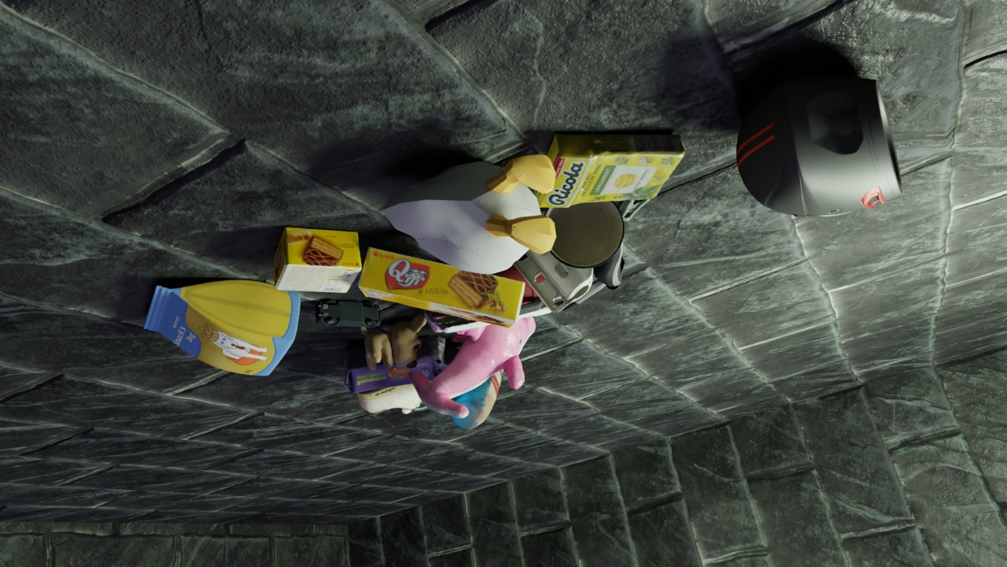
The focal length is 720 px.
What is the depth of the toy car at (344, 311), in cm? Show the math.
Opposite edges: (315, 313), (380, 314)
Real size ≈ 11.1 cm
Size in the image = √((380 − 315)² + (314 − 313)²) = 65 px
Distance from the camera = focal length × real size ÷ size in the image = 720 × 11.1 ÷ 65 = 123.0 cm
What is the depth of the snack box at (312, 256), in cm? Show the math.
Opposite edges: (274, 261), (361, 261)
Real size ≈ 12.3 cm
Size in the image = 361 − 274 = 87 px
Distance from the camera = focal length × real size ÷ size in the image = 720 × 12.3 ÷ 87 = 101.8 cm
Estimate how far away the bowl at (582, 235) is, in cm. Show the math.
Opposite edges: (556, 234), (624, 234)
Real size ≈ 9.8 cm
Size in the image = 624 − 556 = 68 px
Distance from the camera = focal length × real size ÷ size in the image = 720 × 9.8 ÷ 68 = 103.8 cm
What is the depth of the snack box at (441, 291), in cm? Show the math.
Opposite edges: (362, 269), (521, 305)
Real size ≈ 24.1 cm
Size in the image = √((521 − 362)² + (305 − 269)²) = 163 px
Distance from the camera = focal length × real size ÷ size in the image = 720 × 24.1 ÷ 163 = 106.5 cm
